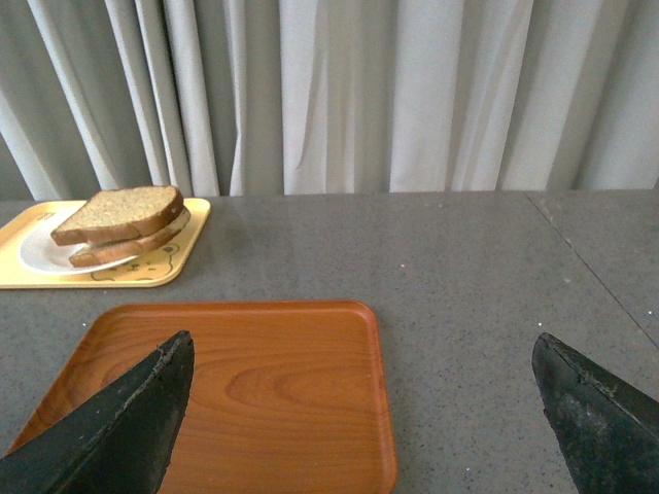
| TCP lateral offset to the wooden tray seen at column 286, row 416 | 4.6 centimetres left |
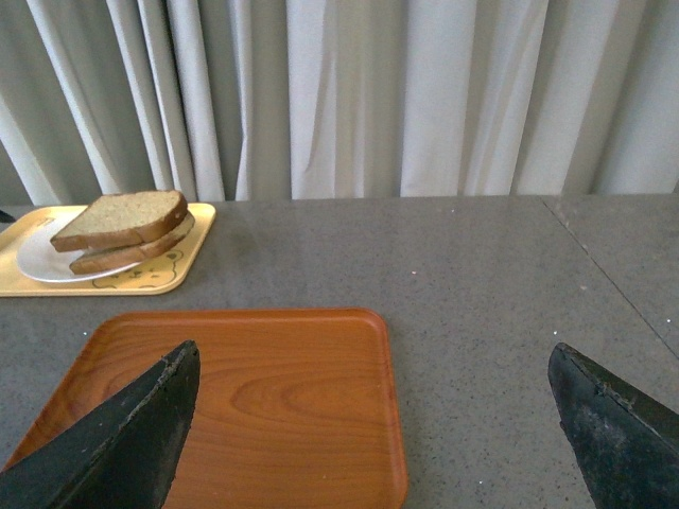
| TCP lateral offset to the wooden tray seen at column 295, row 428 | 4.6 centimetres left |
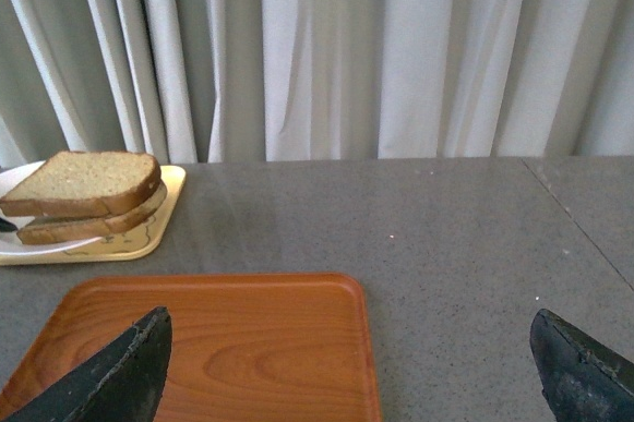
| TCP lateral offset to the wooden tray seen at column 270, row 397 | 4.6 centimetres left |
